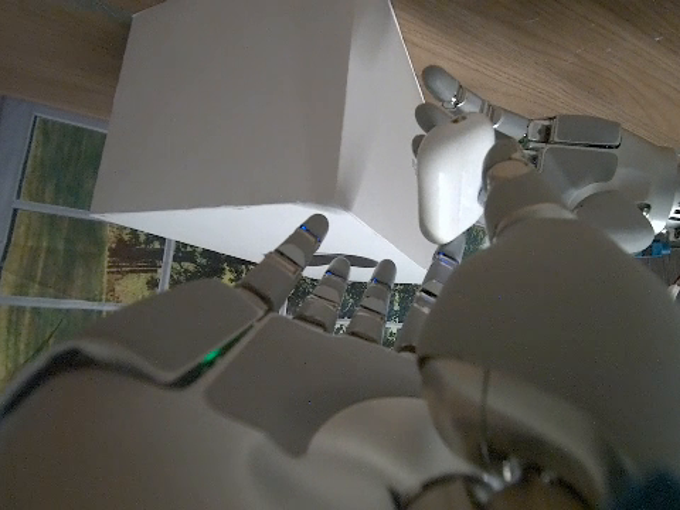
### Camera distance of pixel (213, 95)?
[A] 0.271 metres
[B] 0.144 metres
[A] 0.271 metres

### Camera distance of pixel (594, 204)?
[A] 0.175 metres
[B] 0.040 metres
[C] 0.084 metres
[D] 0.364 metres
[A] 0.175 metres

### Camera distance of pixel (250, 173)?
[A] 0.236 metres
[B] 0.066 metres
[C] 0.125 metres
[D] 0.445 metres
[A] 0.236 metres

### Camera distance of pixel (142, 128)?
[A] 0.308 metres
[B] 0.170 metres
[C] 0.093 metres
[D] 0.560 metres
[A] 0.308 metres

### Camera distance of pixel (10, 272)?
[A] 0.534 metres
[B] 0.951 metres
[A] 0.534 metres

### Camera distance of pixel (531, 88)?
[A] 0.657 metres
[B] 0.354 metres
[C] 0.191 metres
[B] 0.354 metres

